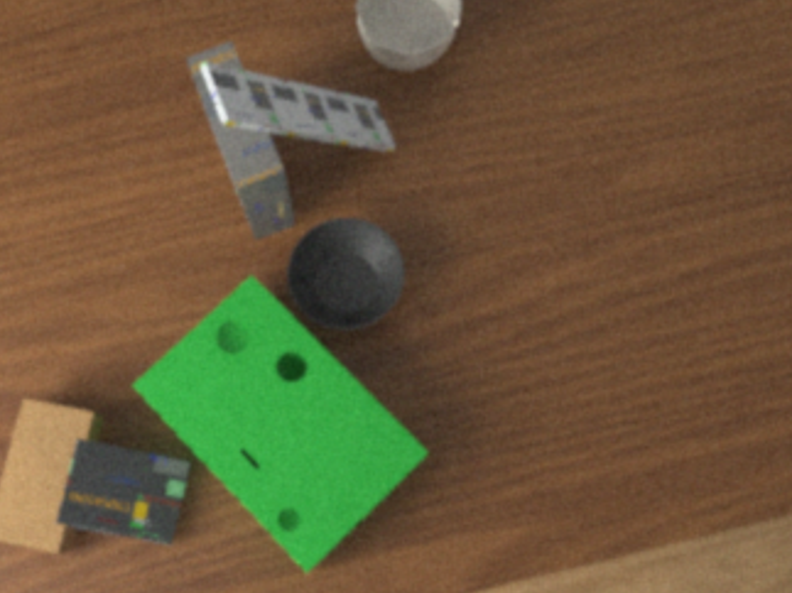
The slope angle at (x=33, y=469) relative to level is 0°.
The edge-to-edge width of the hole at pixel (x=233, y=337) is 0.029m.
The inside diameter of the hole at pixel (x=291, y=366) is 0.027m.
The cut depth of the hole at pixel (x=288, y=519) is 0.006m.
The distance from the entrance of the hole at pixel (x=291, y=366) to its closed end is 0.025m.
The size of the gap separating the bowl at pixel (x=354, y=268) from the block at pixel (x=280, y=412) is 0.010m.
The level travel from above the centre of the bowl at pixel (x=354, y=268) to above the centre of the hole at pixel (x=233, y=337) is 0.112m.
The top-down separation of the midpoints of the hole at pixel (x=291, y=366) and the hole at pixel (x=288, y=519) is 0.126m.
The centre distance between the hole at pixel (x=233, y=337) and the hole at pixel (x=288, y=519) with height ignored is 0.160m.
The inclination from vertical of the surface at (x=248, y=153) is 90°.
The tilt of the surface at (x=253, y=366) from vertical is 89°.
